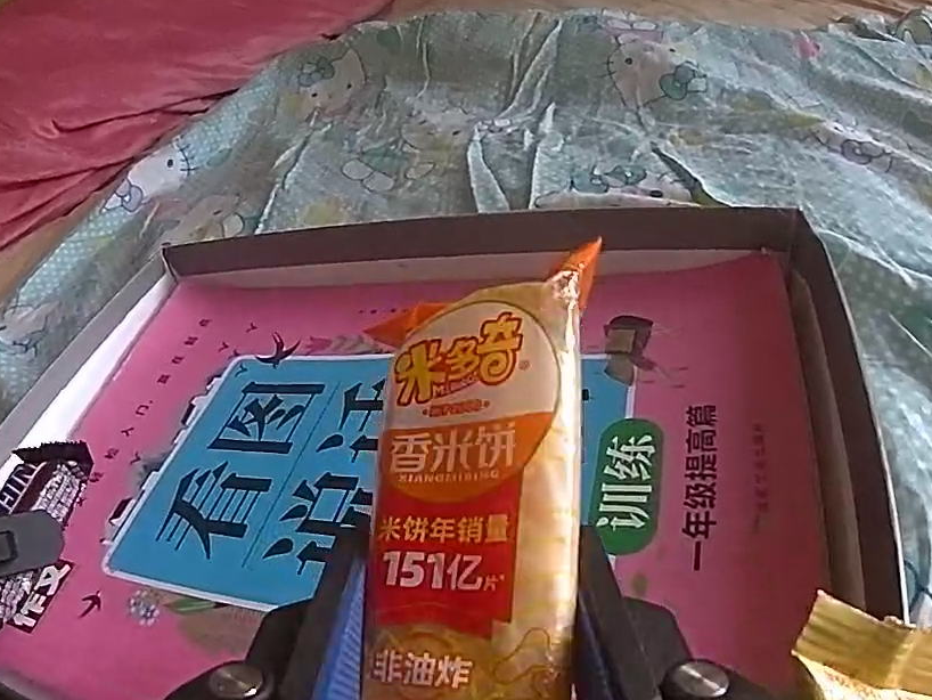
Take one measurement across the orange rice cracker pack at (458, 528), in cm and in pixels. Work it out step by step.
True size ≈ 3.2 cm
Edge pixels: (373, 520), (580, 541)
Size in the image = √((580 - 373)² + (541 - 520)²) = 208 px
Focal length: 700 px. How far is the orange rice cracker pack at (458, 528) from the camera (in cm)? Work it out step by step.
Depth = focal length × true size / size in the image = 700 × 3.2 / 208 = 10.8 cm
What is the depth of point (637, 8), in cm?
70.5
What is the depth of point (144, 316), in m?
0.319
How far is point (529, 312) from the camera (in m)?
0.115
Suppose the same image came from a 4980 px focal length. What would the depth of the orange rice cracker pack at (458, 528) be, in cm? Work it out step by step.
Depth = focal length × true size / size in the image = 4980 × 3.2 / 208 = 76.6 cm
